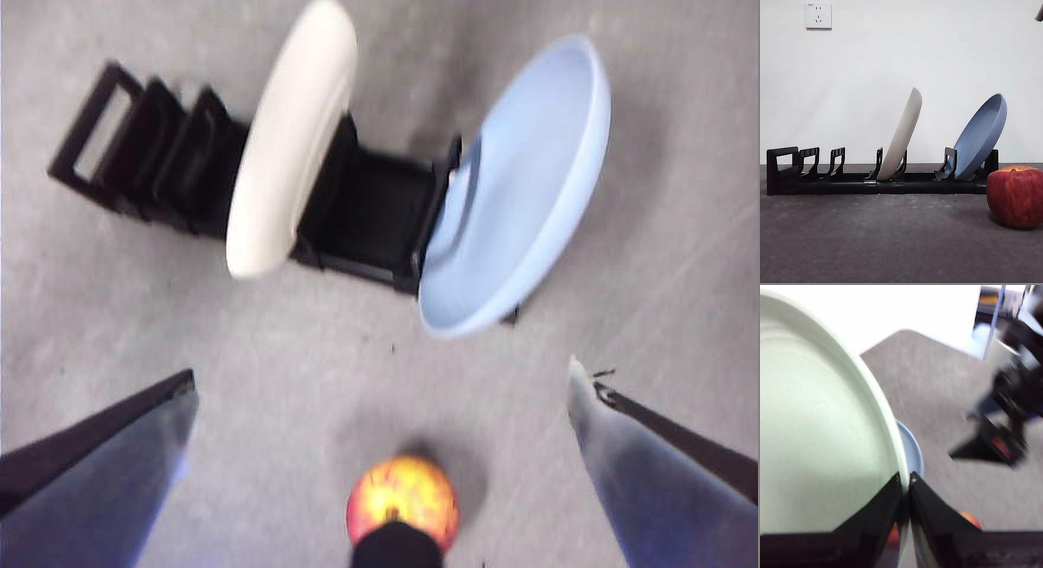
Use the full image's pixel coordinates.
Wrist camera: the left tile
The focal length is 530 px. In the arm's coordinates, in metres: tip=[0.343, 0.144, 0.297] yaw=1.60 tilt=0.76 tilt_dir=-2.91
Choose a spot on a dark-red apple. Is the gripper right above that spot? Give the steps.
Dark-red apple: pixel (401, 498)
Spot straight below the gripper: (457, 453)
Offset right in the image ≈ -0.031 m
Offset up in the image ≈ -0.030 m
Image right, in the arm's axes = (cos(yaw), sin(yaw)) = (cos(1.60), sin(1.60)) = (-0.029, 1.000)
Image up, in the arm's axes = (-sin(yaw), cos(yaw)) = (-1.000, -0.029)
Move = offset right · image right + offset up · image up = -0.031 · (-0.029, 1.000) + (-0.030) · (-1.000, -0.029) = (0.031, -0.030) m
Goal = tip + move = (0.343, 0.144) + (0.031, -0.030) = (0.374, 0.114) m
Distance to move = √(0.031² + (-0.030)²) = 0.043 m
Lined up (within 0.02 m)? 0.043 ≥ 0.02, so no
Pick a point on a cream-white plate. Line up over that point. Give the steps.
Cream-white plate: pixel (294, 137)
Spot straight below the gripper: (457, 453)
Offset right in the image ≈ -0.073 m
Offset up in the image ≈ 0.158 m
Image right, in the arm's axes = (cos(yaw), sin(yaw)) = (cos(1.60), sin(1.60)) = (-0.029, 1.000)
Image up, in the arm's axes = (-sin(yaw), cos(yaw)) = (-1.000, -0.029)
Move = offset right · image right + offset up · image up = -0.073 · (-0.029, 1.000) + 0.158 · (-1.000, -0.029) = (-0.156, -0.078) m
Goal = tip + move = (0.343, 0.144) + (-0.156, -0.078) = (0.187, 0.066) m
Distance to move = √((-0.156)² + (-0.078)²) = 0.174 m
Lined up to begin with (within 0.02 m)? 0.174 ≥ 0.02, so no
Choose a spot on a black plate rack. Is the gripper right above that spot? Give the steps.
Black plate rack: pixel (368, 219)
Spot straight below the gripper: (457, 453)
Offset right in the image ≈ -0.066 m
Offset up in the image ≈ 0.188 m
Image right, in the arm's axes = (cos(yaw), sin(yaw)) = (cos(1.60), sin(1.60)) = (-0.029, 1.000)
Image up, in the arm's axes = (-sin(yaw), cos(yaw)) = (-1.000, -0.029)
Move = offset right · image right + offset up · image up = -0.066 · (-0.029, 1.000) + 0.188 · (-1.000, -0.029) = (-0.186, -0.071) m
Goal = tip + move = (0.343, 0.144) + (-0.186, -0.071) = (0.157, 0.073) m
Distance to move = √((-0.186)² + (-0.071)²) = 0.199 m
Lined up (within 0.02 m)? 0.199 ≥ 0.02, so no
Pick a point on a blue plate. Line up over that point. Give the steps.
Blue plate: pixel (521, 188)
Spot straight below the gripper: (457, 453)
Offset right in the image ≈ 0.055 m
Offset up in the image ≈ 0.163 m
Image right, in the arm's axes = (cos(yaw), sin(yaw)) = (cos(1.60), sin(1.60)) = (-0.029, 1.000)
Image up, in the arm's axes = (-sin(yaw), cos(yaw)) = (-1.000, -0.029)
Move = offset right · image right + offset up · image up = 0.055 · (-0.029, 1.000) + 0.163 · (-1.000, -0.029) = (-0.165, 0.050) m
Goal = tip + move = (0.343, 0.144) + (-0.165, 0.050) = (0.178, 0.194) m
Distance to move = √((-0.165)² + 0.050²) = 0.172 m
Lined up to begin with (within 0.02 m)? 0.172 ≥ 0.02, so no
